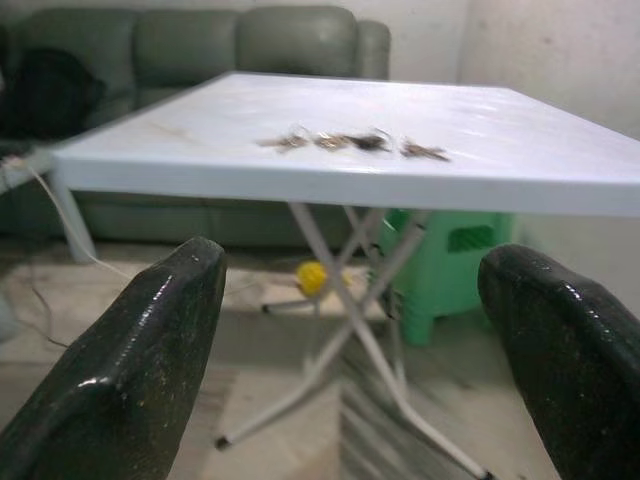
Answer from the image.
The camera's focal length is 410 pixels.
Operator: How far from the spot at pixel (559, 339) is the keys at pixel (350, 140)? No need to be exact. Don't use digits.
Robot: forty-nine centimetres
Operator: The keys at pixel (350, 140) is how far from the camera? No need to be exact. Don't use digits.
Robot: fifty-four centimetres
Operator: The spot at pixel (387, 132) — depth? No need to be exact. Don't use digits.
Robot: fifty-nine centimetres
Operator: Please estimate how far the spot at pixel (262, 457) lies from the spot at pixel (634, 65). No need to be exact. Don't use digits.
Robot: one hundred thirteen centimetres
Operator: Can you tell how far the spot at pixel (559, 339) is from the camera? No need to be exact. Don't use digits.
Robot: seven centimetres
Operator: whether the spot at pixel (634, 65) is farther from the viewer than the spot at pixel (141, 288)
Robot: yes
